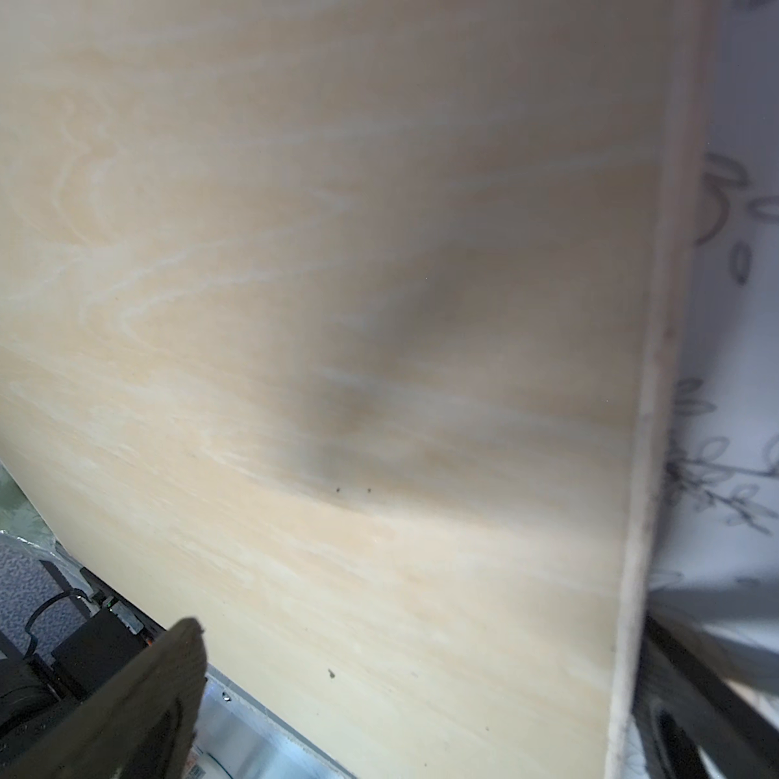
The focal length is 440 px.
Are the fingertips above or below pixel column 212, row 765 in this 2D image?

The fingertips appear above pixel column 212, row 765 in the 2D image.

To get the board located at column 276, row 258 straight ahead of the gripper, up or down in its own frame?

Go up.

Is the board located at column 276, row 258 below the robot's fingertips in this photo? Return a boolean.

False.

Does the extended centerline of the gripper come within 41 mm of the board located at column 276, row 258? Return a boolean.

false

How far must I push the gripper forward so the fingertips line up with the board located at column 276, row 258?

The board located at column 276, row 258: 19 mm.

